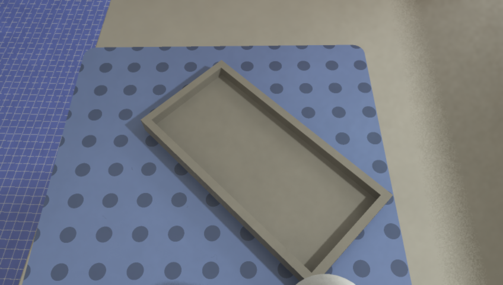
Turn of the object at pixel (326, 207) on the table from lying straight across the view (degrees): 45°
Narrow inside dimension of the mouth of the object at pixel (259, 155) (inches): 4.2 inches
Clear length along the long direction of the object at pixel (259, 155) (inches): 9.2 inches
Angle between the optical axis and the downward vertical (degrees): 30°
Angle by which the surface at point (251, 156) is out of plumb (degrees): 90°
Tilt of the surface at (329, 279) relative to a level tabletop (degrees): 61°
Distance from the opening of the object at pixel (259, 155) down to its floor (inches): 0.5 inches
